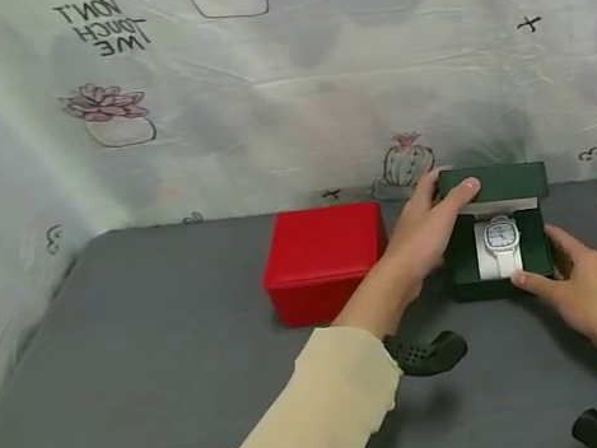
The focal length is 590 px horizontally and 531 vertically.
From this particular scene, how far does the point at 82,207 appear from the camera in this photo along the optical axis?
2.538 ft

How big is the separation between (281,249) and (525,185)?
240 mm

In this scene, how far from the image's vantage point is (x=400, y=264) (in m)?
0.478

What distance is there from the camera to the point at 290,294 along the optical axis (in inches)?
23.02

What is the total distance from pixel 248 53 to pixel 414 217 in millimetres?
225

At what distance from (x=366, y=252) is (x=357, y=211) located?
0.057 metres

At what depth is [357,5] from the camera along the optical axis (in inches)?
20.23

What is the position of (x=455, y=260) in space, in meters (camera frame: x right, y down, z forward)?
(0.148, 0.043, 0.579)

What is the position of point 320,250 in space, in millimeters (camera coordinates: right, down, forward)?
(21, 27, 594)

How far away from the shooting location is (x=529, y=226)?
59.8 cm

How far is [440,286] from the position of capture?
597 mm

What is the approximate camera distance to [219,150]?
685 mm

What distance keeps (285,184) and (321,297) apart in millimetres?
185

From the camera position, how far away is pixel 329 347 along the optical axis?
450 millimetres

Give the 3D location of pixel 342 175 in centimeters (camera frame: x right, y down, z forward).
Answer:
(4.7, -6.0, 70.1)

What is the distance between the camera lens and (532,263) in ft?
1.854

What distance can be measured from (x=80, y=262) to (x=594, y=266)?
1.815ft
